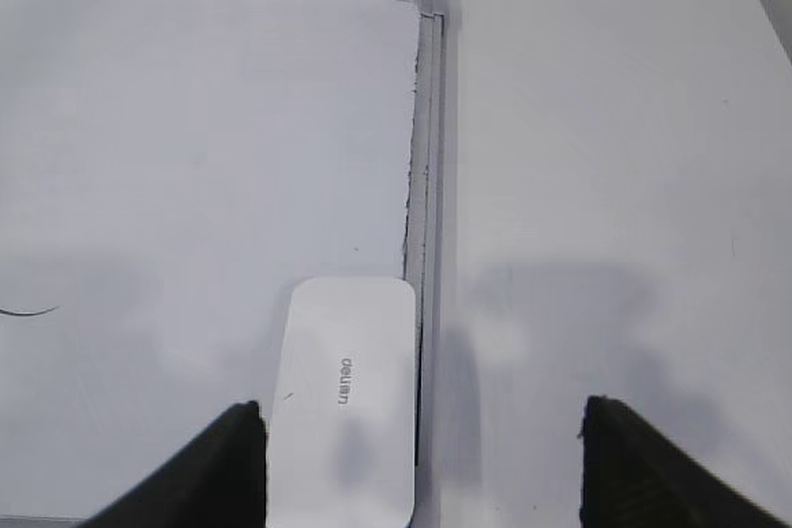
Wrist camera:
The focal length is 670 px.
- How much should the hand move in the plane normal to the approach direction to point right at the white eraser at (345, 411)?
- Move the gripper 3.0 centimeters to the left and 8.8 centimeters down.
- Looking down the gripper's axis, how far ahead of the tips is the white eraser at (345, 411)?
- 14.3 centimeters from the fingertips.
